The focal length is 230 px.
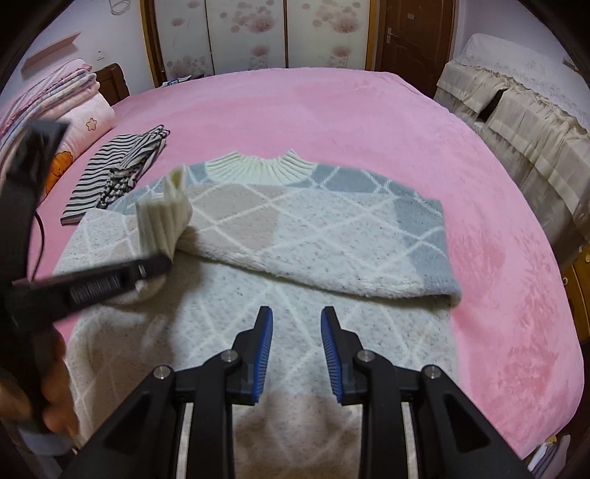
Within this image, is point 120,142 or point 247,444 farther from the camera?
point 120,142

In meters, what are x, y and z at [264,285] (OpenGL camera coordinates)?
(-0.030, -0.029, -0.209)

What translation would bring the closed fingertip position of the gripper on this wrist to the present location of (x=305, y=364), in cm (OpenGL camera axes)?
(0.6, -5.4, -3.9)

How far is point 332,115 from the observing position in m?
0.467

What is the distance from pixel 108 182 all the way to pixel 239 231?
322 mm

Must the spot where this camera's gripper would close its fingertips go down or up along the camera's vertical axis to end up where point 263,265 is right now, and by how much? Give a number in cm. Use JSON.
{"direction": "up", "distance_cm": 2.6}

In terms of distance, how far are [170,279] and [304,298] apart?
144mm

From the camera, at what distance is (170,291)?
207mm

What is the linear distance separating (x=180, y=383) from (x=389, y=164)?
1.267 feet

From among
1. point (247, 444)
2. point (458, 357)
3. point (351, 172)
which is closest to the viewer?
point (247, 444)

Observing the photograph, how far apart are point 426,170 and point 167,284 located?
0.419 metres

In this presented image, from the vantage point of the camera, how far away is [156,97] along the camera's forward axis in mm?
915

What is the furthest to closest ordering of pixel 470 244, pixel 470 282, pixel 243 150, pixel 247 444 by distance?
1. pixel 243 150
2. pixel 470 244
3. pixel 470 282
4. pixel 247 444

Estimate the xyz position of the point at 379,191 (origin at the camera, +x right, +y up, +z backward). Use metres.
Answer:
(0.112, 0.086, -0.283)

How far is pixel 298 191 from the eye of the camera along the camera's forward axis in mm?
282

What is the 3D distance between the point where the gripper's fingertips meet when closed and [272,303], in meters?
0.074

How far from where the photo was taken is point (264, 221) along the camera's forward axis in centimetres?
25.1

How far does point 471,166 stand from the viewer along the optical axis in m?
0.342

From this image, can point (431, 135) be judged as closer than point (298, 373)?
No

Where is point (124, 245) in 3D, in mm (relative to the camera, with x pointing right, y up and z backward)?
(-226, 12, -232)

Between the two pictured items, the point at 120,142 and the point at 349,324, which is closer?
the point at 349,324

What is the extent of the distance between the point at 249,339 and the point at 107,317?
0.225 metres

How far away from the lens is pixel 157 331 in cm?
18.1

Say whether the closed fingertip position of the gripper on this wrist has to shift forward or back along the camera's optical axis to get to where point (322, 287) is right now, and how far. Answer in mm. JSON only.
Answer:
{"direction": "forward", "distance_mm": 75}

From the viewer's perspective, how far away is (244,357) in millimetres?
80

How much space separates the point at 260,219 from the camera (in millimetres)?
254

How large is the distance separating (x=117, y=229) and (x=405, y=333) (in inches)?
14.69
